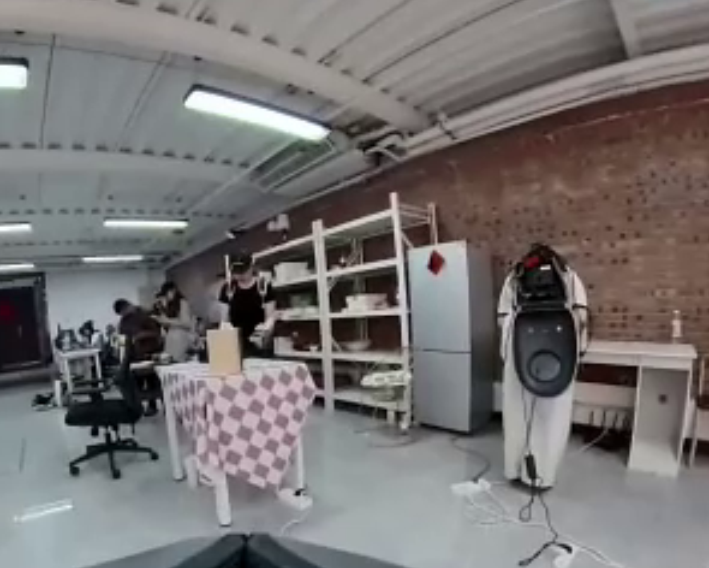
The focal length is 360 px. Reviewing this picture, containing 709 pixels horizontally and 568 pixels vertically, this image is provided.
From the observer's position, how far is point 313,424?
3.036 metres

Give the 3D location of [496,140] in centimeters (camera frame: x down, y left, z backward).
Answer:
(-121.0, -121.0, -312.8)

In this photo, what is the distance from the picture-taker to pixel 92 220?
14.382ft

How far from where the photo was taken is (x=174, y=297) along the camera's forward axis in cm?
335.6

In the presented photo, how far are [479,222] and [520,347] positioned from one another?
161.0 centimetres

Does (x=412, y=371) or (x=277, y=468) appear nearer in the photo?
(x=277, y=468)

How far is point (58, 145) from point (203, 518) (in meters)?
3.404

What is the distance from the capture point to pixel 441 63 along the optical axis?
8.910ft

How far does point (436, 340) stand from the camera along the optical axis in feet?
9.388

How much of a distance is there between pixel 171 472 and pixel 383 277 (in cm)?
266.3

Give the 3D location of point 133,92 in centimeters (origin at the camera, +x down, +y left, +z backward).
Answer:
(-152.8, 154.1, -233.6)

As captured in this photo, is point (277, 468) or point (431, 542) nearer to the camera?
point (431, 542)

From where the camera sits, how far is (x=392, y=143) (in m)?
3.357

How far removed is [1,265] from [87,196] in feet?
7.146

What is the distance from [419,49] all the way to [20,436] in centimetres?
482.2

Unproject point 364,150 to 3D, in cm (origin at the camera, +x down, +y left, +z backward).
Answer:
(-125.3, -11.7, -350.3)

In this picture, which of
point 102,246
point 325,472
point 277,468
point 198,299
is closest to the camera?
point 277,468

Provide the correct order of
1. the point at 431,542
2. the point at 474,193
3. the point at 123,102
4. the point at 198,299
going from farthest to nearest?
the point at 198,299 → the point at 474,193 → the point at 123,102 → the point at 431,542

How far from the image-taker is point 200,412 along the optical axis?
1382 mm

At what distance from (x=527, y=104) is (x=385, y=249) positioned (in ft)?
5.953

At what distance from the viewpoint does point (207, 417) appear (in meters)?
1.376

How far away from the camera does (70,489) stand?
5.099 ft
